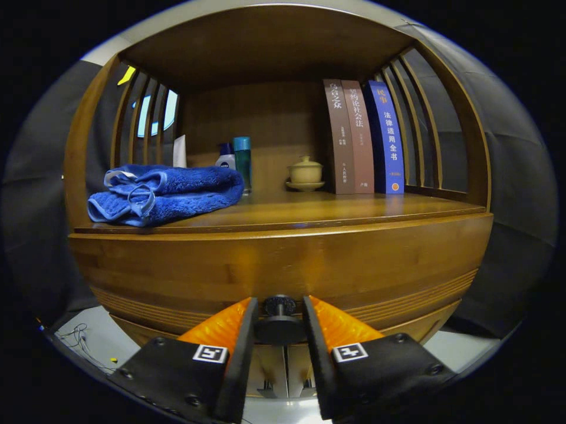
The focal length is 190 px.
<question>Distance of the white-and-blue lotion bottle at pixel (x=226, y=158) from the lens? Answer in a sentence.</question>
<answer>The range from the camera to the white-and-blue lotion bottle at pixel (x=226, y=158) is 40.6 cm.</answer>
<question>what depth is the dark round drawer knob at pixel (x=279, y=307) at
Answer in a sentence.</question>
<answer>In camera coordinates, the dark round drawer knob at pixel (x=279, y=307) has a depth of 11.6 cm.</answer>
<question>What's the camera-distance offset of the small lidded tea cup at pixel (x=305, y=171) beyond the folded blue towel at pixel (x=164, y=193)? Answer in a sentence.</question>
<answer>Relative to the camera, the small lidded tea cup at pixel (x=305, y=171) is deeper than the folded blue towel at pixel (x=164, y=193) by 21.3 cm.</answer>
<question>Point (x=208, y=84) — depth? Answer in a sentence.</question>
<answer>The depth of point (x=208, y=84) is 38.4 cm.</answer>
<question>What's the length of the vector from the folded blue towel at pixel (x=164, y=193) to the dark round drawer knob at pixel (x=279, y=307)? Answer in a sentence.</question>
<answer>A string stretched from the folded blue towel at pixel (x=164, y=193) to the dark round drawer knob at pixel (x=279, y=307) would measure 15.3 cm.</answer>
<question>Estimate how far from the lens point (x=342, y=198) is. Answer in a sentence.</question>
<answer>The camera's distance to point (x=342, y=198) comes out to 26.2 cm.</answer>
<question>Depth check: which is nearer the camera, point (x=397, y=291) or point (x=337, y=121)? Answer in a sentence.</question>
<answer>Between point (x=337, y=121) and point (x=397, y=291), the nearer to the camera turns out to be point (x=397, y=291).</answer>
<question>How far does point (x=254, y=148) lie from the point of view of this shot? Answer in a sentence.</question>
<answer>The distance between the lens and point (x=254, y=148) is 45.3 cm.</answer>
